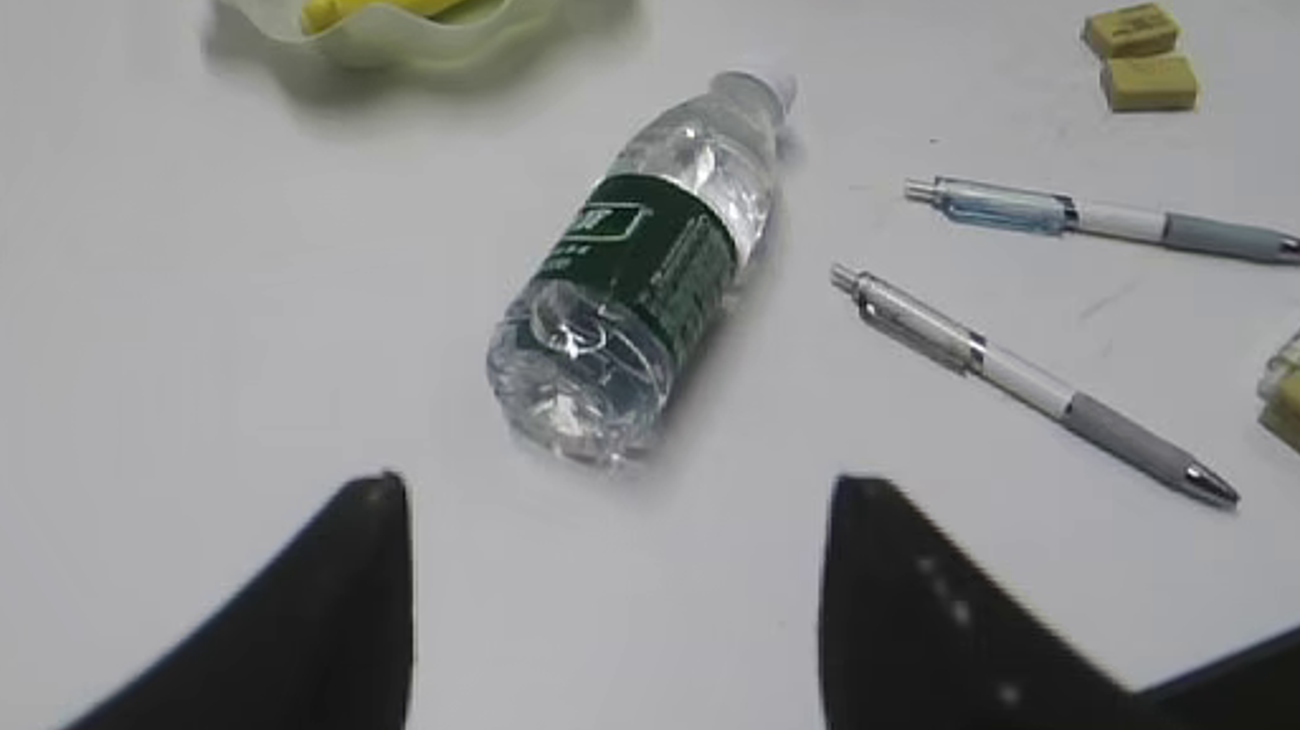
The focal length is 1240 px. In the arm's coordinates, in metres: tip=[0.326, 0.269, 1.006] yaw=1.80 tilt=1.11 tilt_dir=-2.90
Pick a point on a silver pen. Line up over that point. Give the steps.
Silver pen: at (885, 307)
Going straight down, the gripper lands: below the image
Offset right in the image ≈ 0.094 m
Offset up in the image ≈ 0.217 m
Image right, in the arm's axes = (cos(yaw), sin(yaw)) = (cos(1.80), sin(1.80)) = (-0.227, 0.974)
Image up, in the arm's axes = (-sin(yaw), cos(yaw)) = (-0.974, -0.227)
Move = offset right × image right + offset up × image up = 0.094 × (-0.227, 0.974) + 0.217 × (-0.974, -0.227) = (-0.233, 0.042) m
Goal = tip + move = (0.326, 0.269) + (-0.233, 0.042) = (0.093, 0.311) m
Distance to move = √((-0.233)² + 0.042²) = 0.237 m
Already lined up (within 0.02 m)? 0.237 ≥ 0.02, so no
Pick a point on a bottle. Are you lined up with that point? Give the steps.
Bottle: at (599, 333)
Going straight down, the gripper lands: below the image
Offset right in the image ≈ -0.005 m
Offset up in the image ≈ 0.173 m
Image right, in the arm's axes = (cos(yaw), sin(yaw)) = (cos(1.80), sin(1.80)) = (-0.227, 0.974)
Image up, in the arm's axes = (-sin(yaw), cos(yaw)) = (-0.974, -0.227)
Move = offset right × image right + offset up × image up = -0.005 × (-0.227, 0.974) + 0.173 × (-0.974, -0.227) = (-0.167, -0.044) m
Goal = tip + move = (0.326, 0.269) + (-0.167, -0.044) = (0.159, 0.225) m
Distance to move = √((-0.167)² + (-0.044)²) = 0.173 m
Lined up (within 0.02 m)? 0.173 ≥ 0.02, so no
